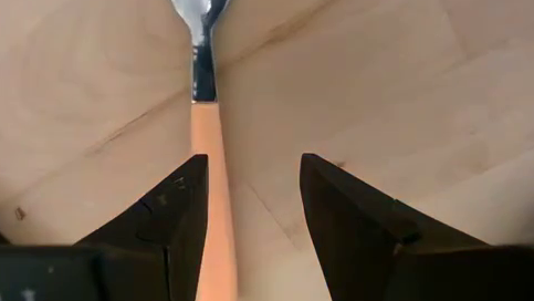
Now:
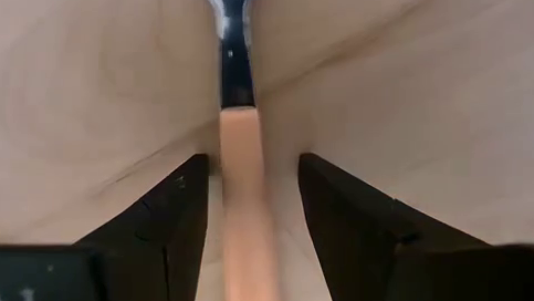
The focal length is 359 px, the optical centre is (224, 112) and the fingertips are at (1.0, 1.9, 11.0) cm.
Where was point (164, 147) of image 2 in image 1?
[148, 111]
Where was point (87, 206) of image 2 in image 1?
[87, 162]
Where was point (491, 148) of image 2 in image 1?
[399, 110]
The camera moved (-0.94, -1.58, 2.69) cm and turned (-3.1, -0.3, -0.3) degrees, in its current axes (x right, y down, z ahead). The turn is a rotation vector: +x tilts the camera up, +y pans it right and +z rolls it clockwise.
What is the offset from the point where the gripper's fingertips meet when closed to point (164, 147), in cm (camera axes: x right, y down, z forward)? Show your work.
Match in image 1: (148, 111)
Lens distortion: small
Without the rotation = (148, 111) rotated by (3.1, 0.3, 0.3) degrees = (150, 91)
Disparity in y = 91 - 147 = -56 px
Pixels from centre = 91 - 112 = -21 px
Depth = (focal length * move down - pixels from centre * move ahead) / disparity = (359 * (-1.58) - (-21) * 2.69) / (-56) = (-567.22 - (-56.49)) / (-56) = -510.73 / (-56) = 9.1 cm
Right of the camera = (x - centre x) * depth / focal length = (164 - 224) * 9.1 / 359 = -1.5 cm
Down from the camera = (y - centre y) * depth / focal length = (147 - 112) * 9.1 / 359 = 0.9 cm
Offset = (right, down, depth) - fingertips = (-1.5, 0.9, 9.1) - (1.0, 1.9, 11.0) = (-2.5, -1.0, -1.9) cm
Between the fingers? maybe
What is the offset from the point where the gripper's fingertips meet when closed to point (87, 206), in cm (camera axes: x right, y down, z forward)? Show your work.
Match in image 1: (87, 162)
Lens distortion: small
Without the rotation = (87, 162) rotated by (3.1, 0.3, 0.3) degrees = (90, 142)
Disparity in y = 142 - 206 = -64 px
Pixels from centre = 142 - 112 = 30 px
Depth = (focal length * move down - pixels from centre * move ahead) / disparity = (359 * (-1.58) - 30 * 2.69) / (-64) = (-567.22 - 80.7) / (-64) = -647.92 / (-64) = 10.1 cm
Right of the camera = (x - centre x) * depth / focal length = (87 - 224) * 10.1 / 359 = -3.9 cm
Down from the camera = (y - centre y) * depth / focal length = (206 - 112) * 10.1 / 359 = 2.6 cm
Offset = (right, down, depth) - fingertips = (-3.9, 2.6, 10.1) - (1.0, 1.9, 11.0) = (-4.9, 0.7, -0.9) cm
Between the fingers? maybe
